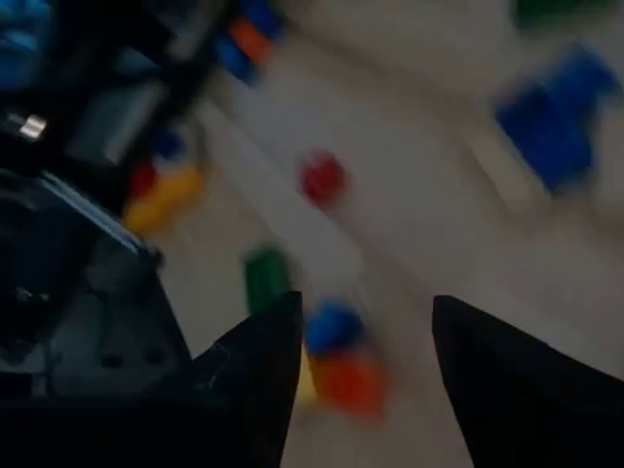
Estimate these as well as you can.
point (328, 31) vs point (317, 436) depth delta: 15.9 cm
point (391, 406) range from camera: 27.4 cm
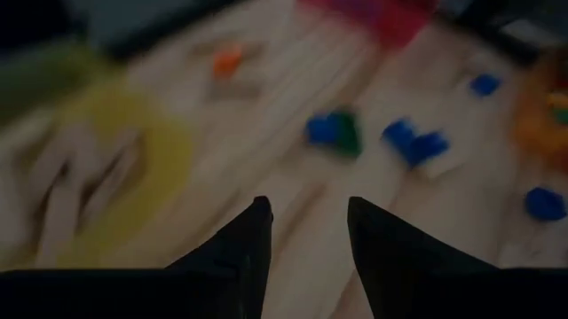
point (397, 83) vs point (264, 89) depth delta: 6.4 cm
point (221, 254) range from camera: 6.3 cm
